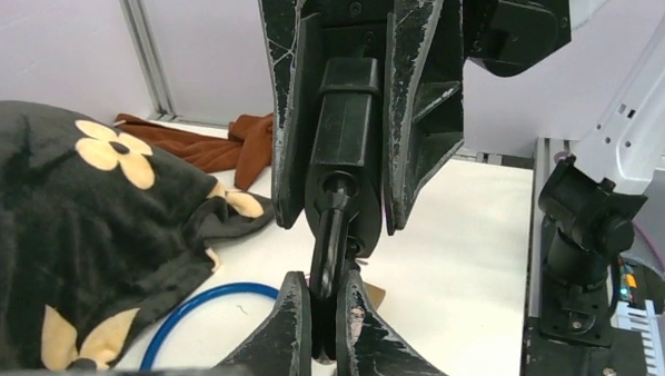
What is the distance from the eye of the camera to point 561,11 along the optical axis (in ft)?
0.974

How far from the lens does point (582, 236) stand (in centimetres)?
46.2

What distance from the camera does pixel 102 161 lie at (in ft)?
1.760

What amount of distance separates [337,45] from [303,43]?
0.104 ft

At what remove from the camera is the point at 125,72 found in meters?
0.906

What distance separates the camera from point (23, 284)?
0.433 meters

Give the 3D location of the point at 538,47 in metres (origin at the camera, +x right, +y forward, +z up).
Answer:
(0.122, 0.287, 0.082)

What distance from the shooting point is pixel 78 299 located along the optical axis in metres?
0.482

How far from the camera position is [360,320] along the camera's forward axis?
0.329 feet

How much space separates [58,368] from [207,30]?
0.612 meters

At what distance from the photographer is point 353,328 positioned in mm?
95

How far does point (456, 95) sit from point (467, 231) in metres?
0.461

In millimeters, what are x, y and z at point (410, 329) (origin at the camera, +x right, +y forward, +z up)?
(85, 509, -153)

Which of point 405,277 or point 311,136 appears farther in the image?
point 405,277

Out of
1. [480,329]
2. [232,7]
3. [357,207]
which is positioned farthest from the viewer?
[232,7]

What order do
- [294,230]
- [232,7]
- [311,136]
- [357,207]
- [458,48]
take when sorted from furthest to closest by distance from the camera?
[232,7] → [294,230] → [458,48] → [311,136] → [357,207]

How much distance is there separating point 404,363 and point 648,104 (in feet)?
1.440

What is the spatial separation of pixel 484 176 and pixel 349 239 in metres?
0.617

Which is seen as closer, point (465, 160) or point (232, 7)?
point (465, 160)

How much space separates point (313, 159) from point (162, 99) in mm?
930

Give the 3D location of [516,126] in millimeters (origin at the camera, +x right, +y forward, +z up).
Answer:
(303, 797, 101)

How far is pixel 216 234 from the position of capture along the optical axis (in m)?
0.613
